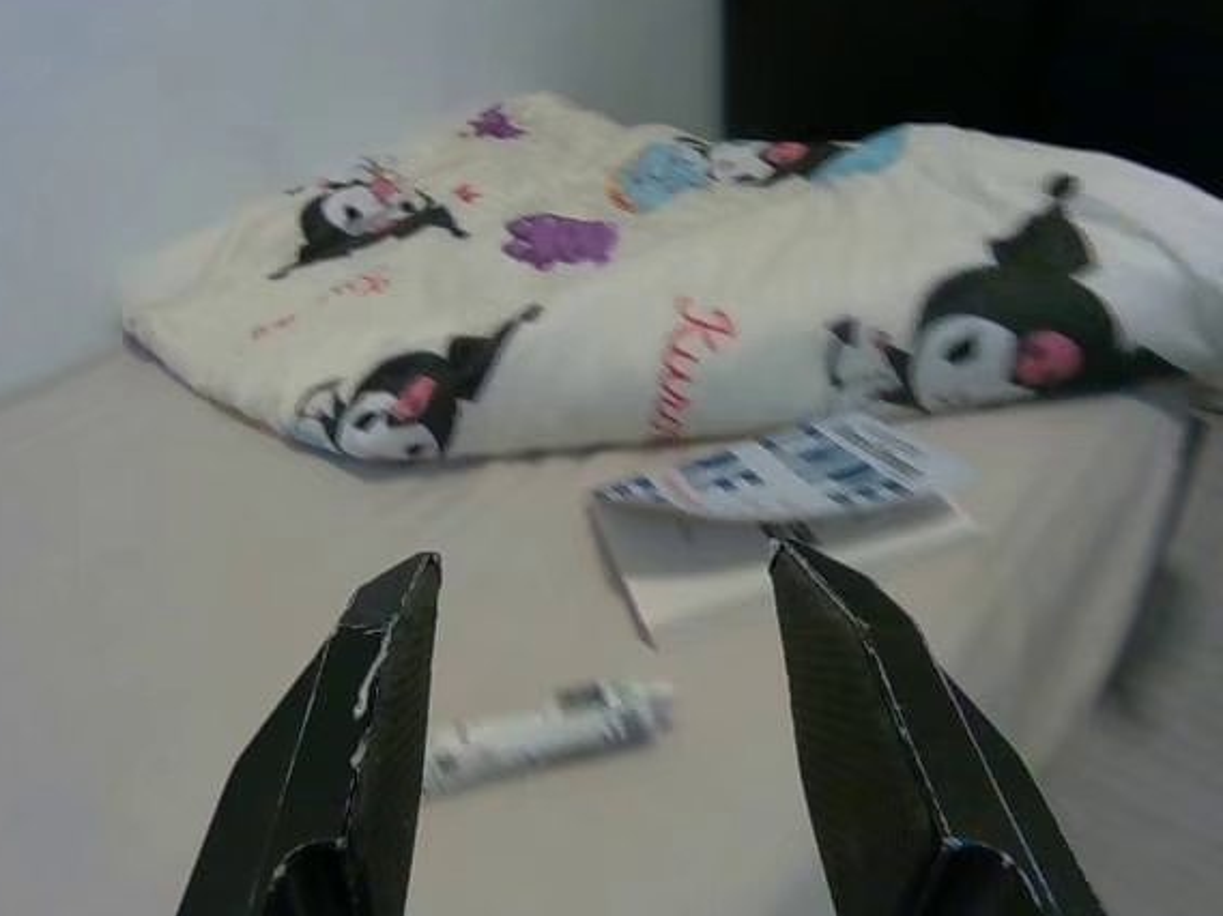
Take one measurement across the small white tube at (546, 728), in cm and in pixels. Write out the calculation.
Physical span ≈ 2.7 cm
Edge pixels: (541, 708), (555, 764)
Apparent span = √((555 - 541)² + (764 - 708)²) = 58 px
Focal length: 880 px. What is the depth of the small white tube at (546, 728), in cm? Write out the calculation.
Depth = focal length × physical span / apparent span = 880 × 2.7 / 58 = 41.0 cm
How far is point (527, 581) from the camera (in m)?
0.539
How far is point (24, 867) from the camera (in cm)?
43.2
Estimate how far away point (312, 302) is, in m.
0.853
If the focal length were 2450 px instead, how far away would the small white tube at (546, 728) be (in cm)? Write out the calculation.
Depth = focal length × physical span / apparent span = 2450 × 2.7 / 58 = 114.1 cm
